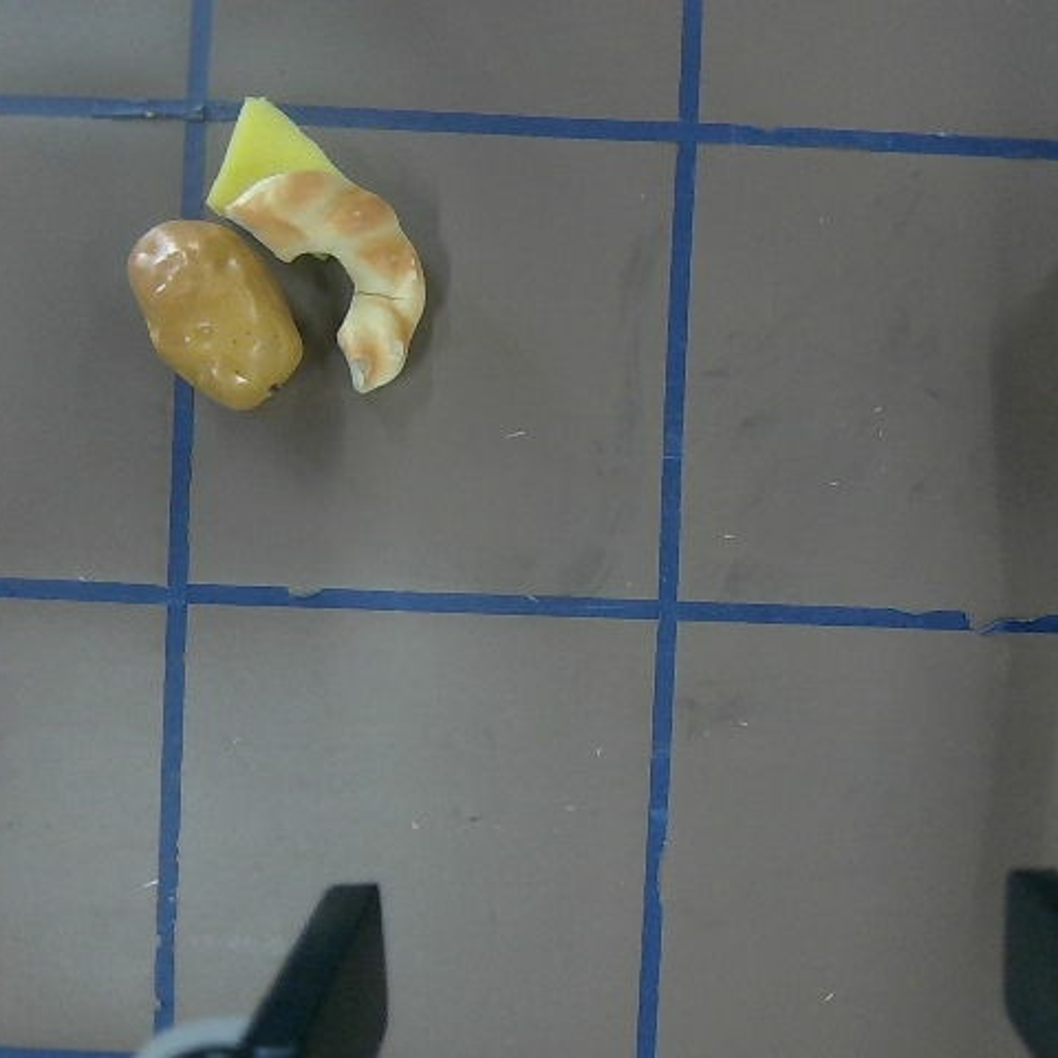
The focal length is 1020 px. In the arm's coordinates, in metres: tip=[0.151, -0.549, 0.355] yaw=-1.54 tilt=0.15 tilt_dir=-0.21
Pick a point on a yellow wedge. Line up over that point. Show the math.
Yellow wedge: pixel (256, 153)
Spot straight below the gripper: (618, 674)
Gap right in the picture: about -0.162 m
Gap up in the picture: about 0.245 m
Picture right, in the arm's axes = (cos(yaw), sin(yaw)) = (cos(-1.54), sin(-1.54)) = (0.031, -1.000)
Picture up, in the arm's axes = (-sin(yaw), cos(yaw)) = (1.000, 0.031)
Move = gap right * picture right + gap up * picture up = -0.162 * (0.031, -1.000) + 0.245 * (1.000, 0.031) = (0.240, 0.170) m
Goal = tip + move = (0.151, -0.549) + (0.240, 0.170) = (0.391, -0.379) m
Length of the move = sqrt(0.240^2 + 0.170^2) = 0.294 m
Lined up to begin with (within 0.02 m)? 0.294 >= 0.02, so no
